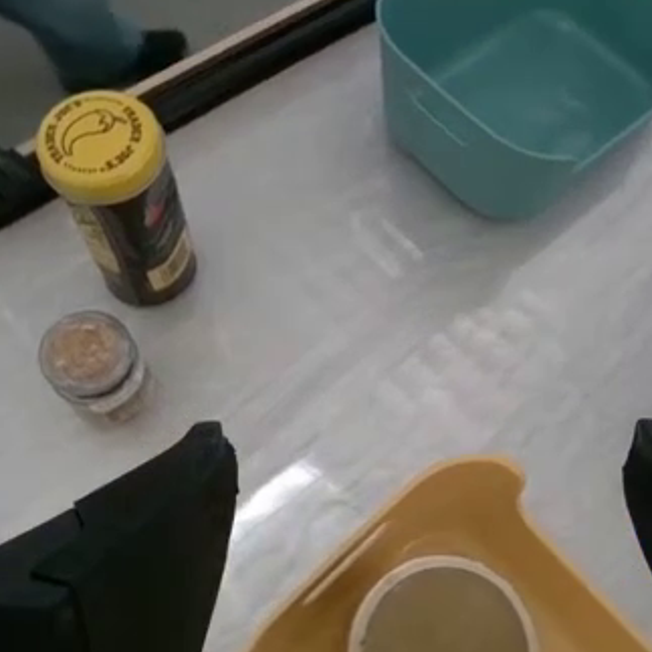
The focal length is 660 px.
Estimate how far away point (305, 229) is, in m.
0.38
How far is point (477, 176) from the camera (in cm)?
36.2
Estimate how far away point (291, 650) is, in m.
0.28
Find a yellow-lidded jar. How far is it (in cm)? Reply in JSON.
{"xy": [101, 138], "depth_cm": 26.3}
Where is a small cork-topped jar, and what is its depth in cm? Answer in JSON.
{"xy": [91, 364], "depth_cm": 28.2}
